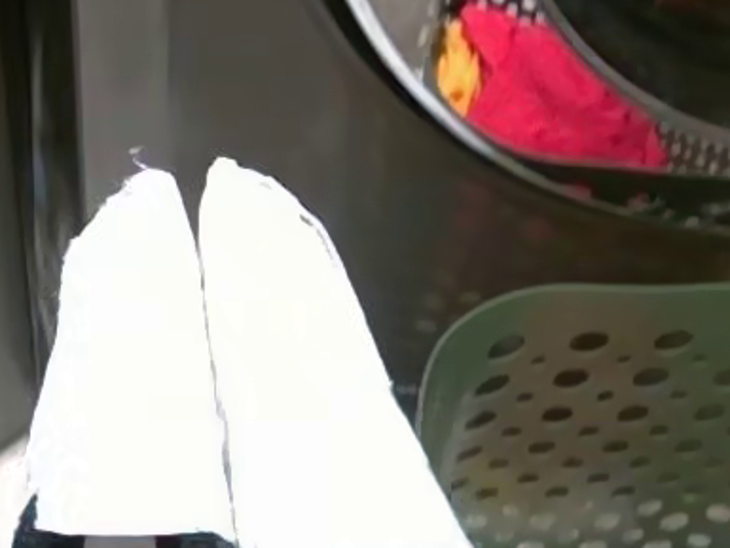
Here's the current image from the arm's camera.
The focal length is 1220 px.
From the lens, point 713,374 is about 63 cm away.
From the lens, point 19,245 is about 64 cm away.
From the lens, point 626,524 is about 73 cm away.
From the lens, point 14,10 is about 52 cm away.
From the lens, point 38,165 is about 60 cm away.
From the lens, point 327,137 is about 54 cm away.
